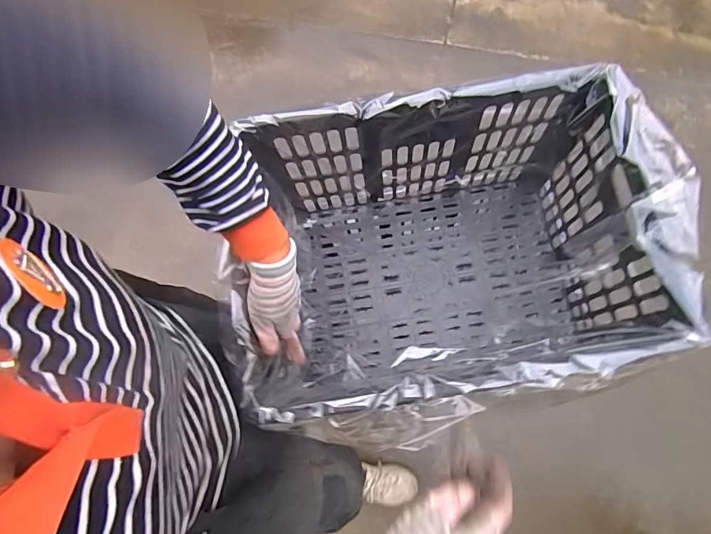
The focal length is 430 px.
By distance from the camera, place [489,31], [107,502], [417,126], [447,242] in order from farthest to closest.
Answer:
[489,31], [447,242], [417,126], [107,502]

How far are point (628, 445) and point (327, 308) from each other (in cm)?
113.0

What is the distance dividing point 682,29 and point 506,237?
4.315 ft

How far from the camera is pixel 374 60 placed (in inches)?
60.10

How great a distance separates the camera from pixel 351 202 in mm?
738

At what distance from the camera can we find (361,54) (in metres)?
1.53

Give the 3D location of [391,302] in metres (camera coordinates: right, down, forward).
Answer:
(0.065, 0.060, 0.736)

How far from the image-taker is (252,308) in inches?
18.26

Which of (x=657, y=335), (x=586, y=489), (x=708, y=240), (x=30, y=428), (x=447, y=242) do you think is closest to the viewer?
(x=30, y=428)

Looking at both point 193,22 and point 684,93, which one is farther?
point 193,22

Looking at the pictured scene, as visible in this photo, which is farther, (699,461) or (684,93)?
(684,93)

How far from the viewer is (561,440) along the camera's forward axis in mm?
1283

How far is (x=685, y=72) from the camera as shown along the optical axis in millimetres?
1355

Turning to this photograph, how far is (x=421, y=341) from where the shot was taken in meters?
0.72

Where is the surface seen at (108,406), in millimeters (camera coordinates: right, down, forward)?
(-127, 72, 234)

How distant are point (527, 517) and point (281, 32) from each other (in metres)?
1.73

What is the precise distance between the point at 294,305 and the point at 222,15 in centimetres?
149.0

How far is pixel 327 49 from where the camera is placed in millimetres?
1533

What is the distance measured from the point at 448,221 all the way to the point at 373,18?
1.12m

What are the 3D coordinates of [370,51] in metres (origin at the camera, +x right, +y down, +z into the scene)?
(0.058, -0.776, 1.527)

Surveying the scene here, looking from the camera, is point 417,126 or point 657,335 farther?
point 417,126

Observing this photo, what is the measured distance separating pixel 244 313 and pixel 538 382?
0.32 m

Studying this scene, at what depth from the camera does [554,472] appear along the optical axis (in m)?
1.21
